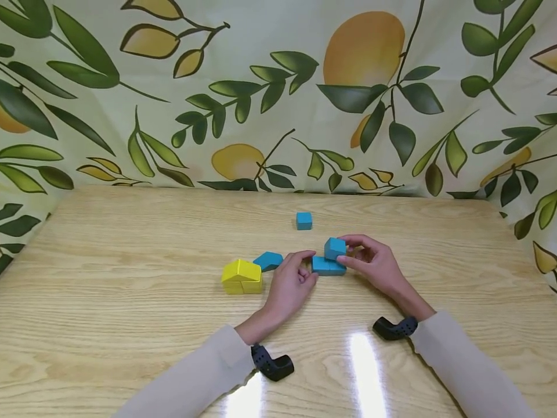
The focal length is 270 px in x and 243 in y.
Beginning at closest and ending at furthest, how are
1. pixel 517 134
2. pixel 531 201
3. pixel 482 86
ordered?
pixel 482 86 → pixel 517 134 → pixel 531 201

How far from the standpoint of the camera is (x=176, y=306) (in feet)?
1.521

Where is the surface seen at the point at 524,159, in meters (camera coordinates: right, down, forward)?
(0.523, -0.118, 0.536)

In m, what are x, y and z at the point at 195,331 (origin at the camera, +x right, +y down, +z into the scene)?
(-0.129, 0.213, 0.429)

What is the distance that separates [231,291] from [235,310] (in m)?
0.036

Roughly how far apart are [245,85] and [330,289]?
1.305ft

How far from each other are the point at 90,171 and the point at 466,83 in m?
0.748

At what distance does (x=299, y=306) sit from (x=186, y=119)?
1.291 feet

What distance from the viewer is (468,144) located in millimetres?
503

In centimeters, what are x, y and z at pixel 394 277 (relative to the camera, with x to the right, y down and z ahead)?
(18.8, 12.4, 42.5)

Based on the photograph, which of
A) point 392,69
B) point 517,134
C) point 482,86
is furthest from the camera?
point 517,134

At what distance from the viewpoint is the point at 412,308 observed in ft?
1.339

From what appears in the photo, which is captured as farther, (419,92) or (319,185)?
(319,185)

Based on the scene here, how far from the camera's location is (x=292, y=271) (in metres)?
0.438

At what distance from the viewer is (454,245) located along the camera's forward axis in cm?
53.8

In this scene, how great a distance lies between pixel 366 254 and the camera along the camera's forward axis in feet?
1.658

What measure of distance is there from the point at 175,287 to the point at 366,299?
0.337m

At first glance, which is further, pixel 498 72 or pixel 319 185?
pixel 319 185

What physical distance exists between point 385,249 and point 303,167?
23.6 cm

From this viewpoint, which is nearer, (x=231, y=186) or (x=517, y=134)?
(x=517, y=134)

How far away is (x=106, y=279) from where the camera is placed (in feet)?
1.609

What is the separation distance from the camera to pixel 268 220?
589mm

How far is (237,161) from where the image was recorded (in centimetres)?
55.7
